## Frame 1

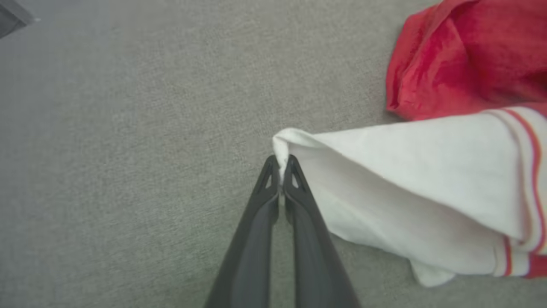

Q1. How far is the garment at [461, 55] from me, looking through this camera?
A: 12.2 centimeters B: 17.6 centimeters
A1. A

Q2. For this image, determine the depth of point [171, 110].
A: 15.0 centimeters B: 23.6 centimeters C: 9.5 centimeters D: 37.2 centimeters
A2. A

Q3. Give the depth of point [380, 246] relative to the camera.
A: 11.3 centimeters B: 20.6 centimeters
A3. A

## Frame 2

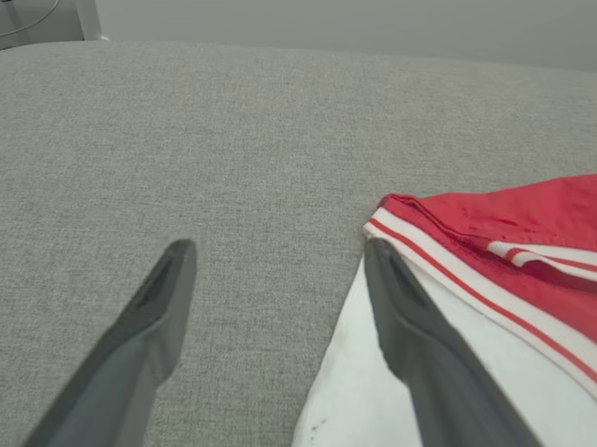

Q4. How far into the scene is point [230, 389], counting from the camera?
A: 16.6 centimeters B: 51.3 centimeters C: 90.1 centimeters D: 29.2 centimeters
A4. A

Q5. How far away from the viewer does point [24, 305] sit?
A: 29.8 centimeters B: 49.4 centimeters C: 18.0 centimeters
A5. C

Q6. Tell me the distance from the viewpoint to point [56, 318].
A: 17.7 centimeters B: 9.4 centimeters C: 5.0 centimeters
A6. A

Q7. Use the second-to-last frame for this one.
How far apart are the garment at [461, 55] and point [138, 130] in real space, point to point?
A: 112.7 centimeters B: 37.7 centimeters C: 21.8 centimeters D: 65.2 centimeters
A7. C

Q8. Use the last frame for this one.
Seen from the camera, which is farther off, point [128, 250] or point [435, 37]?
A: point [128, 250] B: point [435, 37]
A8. B

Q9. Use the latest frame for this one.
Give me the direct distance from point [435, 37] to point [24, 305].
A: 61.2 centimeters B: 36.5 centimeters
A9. A

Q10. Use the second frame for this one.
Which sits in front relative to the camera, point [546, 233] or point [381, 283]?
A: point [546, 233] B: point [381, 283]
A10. B

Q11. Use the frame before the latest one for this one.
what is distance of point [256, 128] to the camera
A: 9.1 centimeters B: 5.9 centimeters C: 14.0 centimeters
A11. C

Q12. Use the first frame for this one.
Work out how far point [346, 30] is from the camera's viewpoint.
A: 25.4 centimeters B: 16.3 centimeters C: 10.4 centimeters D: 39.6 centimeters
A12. B

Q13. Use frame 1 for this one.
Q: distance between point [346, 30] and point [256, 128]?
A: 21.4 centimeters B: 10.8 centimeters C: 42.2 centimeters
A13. B

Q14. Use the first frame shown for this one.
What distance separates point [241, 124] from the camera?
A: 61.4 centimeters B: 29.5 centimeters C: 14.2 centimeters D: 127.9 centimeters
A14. C

